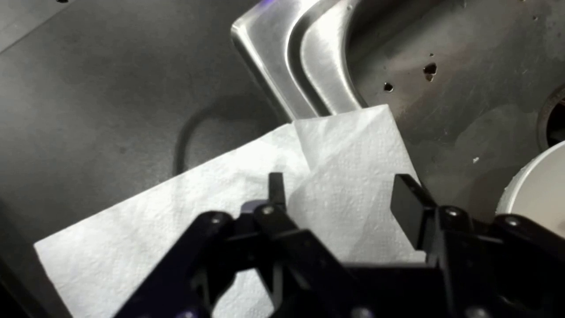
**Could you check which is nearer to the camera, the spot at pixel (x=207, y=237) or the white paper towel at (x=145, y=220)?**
The spot at pixel (x=207, y=237).

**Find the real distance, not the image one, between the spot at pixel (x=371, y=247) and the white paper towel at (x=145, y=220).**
12.1 centimeters.

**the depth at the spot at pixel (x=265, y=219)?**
11.7 centimeters.

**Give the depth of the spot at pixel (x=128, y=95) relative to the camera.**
18.6 centimeters.

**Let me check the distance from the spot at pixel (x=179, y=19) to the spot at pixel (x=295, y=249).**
15.4 centimeters.

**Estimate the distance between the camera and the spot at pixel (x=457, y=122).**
33.7 centimeters.

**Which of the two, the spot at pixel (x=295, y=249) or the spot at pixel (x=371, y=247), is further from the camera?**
The spot at pixel (x=371, y=247).

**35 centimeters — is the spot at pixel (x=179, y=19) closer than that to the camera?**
Yes.

